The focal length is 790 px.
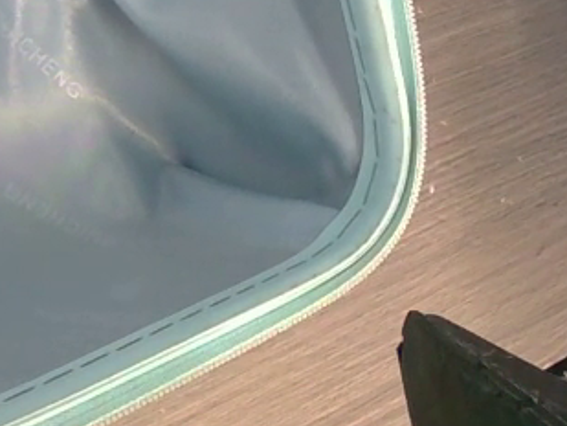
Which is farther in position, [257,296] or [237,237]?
[237,237]

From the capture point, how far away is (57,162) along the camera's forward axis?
0.29 metres

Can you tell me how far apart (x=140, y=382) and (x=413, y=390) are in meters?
0.08

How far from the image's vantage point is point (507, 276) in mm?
443

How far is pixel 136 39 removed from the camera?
276mm

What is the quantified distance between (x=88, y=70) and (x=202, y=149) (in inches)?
2.02

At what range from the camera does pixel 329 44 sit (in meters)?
0.24

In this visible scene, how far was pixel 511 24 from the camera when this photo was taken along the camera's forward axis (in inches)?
16.55

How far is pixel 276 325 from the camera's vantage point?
0.22 m

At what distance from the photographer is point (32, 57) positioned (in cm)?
27.3

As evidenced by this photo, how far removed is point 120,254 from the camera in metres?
0.29

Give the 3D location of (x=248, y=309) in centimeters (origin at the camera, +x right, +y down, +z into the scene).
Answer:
(-1.0, 2.6, 21.6)

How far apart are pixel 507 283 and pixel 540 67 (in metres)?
0.12

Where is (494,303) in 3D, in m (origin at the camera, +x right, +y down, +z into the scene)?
(0.111, 0.049, 0.441)

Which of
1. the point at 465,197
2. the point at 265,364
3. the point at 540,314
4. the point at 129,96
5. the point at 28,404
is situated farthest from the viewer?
the point at 540,314

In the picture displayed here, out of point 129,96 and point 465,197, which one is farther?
point 465,197

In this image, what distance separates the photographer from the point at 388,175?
0.784ft

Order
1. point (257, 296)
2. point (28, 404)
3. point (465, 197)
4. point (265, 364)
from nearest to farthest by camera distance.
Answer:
point (28, 404), point (257, 296), point (265, 364), point (465, 197)

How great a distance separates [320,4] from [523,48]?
22.0 cm

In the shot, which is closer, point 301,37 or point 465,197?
point 301,37

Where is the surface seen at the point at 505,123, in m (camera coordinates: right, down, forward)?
(0.113, -0.046, 0.427)

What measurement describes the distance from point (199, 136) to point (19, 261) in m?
0.08

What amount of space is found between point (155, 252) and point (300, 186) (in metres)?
0.06
